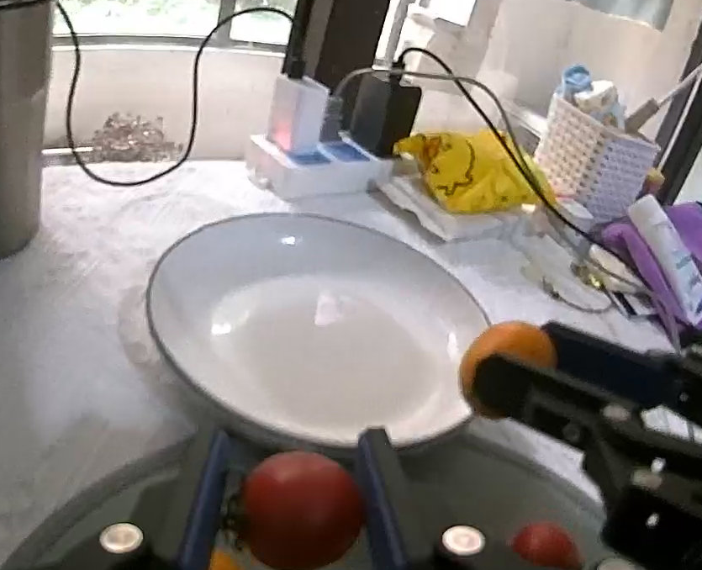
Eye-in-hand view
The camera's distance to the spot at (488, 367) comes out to 6 inches.
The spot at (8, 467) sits 6 inches from the camera.
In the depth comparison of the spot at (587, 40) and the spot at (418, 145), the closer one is the spot at (418, 145).
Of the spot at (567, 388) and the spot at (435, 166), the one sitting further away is the spot at (435, 166).
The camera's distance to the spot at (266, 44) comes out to 72 inches.
